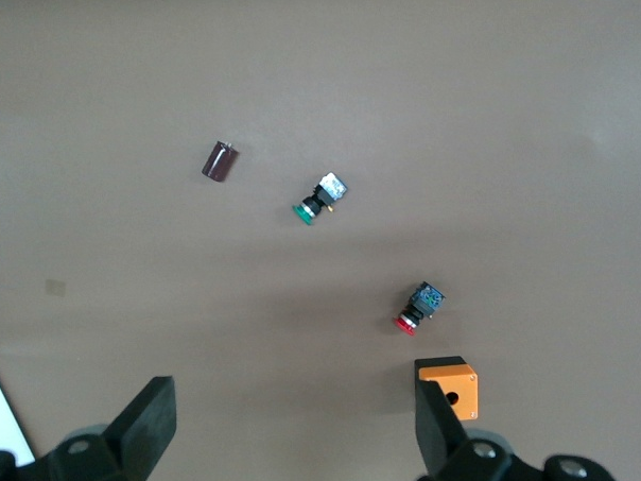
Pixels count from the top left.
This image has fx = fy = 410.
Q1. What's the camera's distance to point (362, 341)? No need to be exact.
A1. 64 cm.

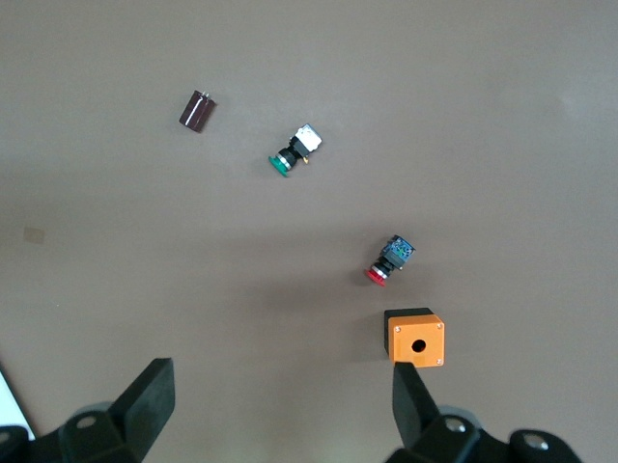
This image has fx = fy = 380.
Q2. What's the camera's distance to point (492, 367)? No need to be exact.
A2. 64 cm.

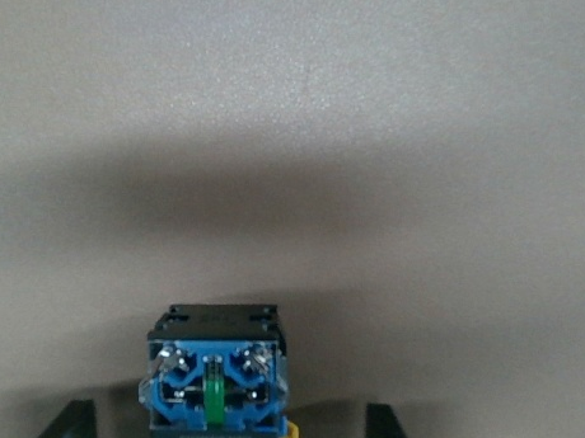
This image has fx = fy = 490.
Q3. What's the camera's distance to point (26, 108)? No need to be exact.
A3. 13 cm.

